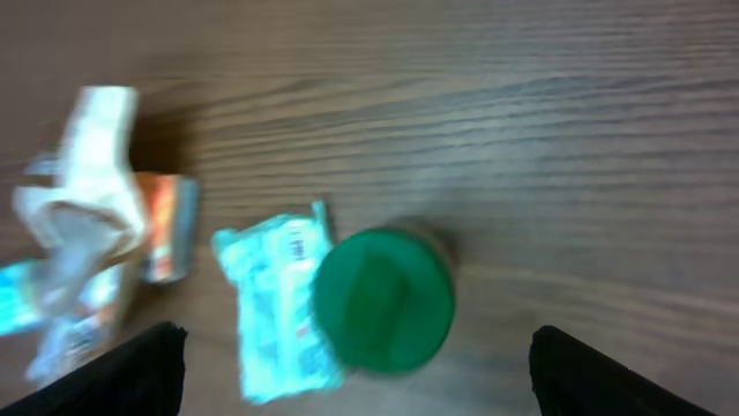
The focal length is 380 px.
How far in front of the tool tip does the jar sit along the gripper's axis, ignoring sideways offset? That'd be 6.4 cm.
Are the gripper and the jar aligned to within 2 cm? (yes/no) No
